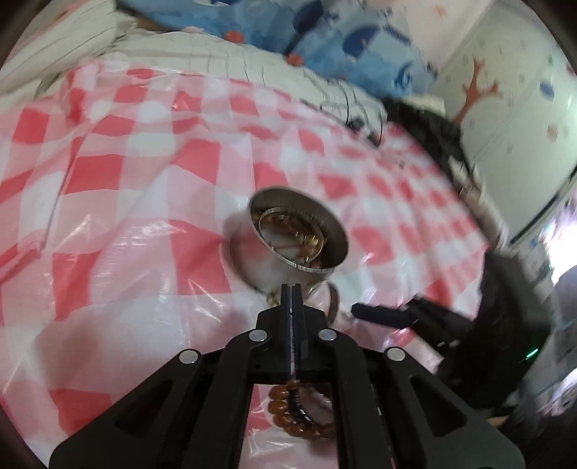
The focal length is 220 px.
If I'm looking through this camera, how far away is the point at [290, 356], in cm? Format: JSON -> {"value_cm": 7.4}
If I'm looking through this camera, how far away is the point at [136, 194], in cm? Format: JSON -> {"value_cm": 15.2}
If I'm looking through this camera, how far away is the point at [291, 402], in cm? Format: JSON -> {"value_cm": 12.7}
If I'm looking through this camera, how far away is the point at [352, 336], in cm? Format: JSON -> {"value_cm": 18.7}
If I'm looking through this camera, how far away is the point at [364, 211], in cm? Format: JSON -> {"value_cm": 30.6}
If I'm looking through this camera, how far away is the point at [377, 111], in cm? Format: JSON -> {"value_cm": 77.8}
